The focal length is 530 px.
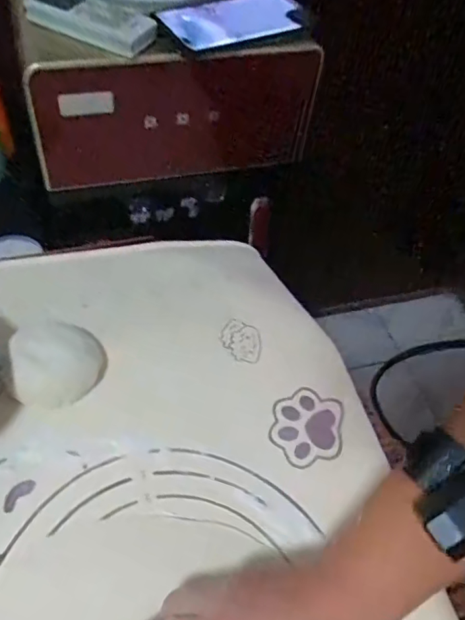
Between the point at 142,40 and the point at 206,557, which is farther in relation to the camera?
the point at 142,40

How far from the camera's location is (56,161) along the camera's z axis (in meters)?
0.548

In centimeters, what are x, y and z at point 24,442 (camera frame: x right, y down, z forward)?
(-18.0, 11.4, 44.2)

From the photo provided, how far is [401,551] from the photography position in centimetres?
30.9

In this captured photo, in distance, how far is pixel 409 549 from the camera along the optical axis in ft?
1.012

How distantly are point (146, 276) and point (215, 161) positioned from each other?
0.158m

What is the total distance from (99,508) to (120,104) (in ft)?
1.219

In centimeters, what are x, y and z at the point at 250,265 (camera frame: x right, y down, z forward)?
(2.0, -5.1, 61.6)

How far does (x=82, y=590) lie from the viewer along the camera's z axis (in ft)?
1.265

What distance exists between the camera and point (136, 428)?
46.7 centimetres

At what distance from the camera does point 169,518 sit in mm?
417

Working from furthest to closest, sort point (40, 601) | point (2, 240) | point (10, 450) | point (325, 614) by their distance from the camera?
point (2, 240) > point (10, 450) > point (40, 601) > point (325, 614)

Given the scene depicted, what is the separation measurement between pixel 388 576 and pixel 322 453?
0.154m

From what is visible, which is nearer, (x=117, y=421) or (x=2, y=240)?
(x=117, y=421)

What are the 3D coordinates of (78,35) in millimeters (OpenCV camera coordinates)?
(-137, -243, 477)

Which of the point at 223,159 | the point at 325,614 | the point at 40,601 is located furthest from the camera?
the point at 223,159

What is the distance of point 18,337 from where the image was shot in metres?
0.464

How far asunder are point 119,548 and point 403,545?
219 mm

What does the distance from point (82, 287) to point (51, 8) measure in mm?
255

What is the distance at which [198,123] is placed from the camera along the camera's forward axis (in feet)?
1.832

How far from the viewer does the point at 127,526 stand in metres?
0.411

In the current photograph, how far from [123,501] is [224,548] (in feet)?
0.297

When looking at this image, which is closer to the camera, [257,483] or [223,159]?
[257,483]
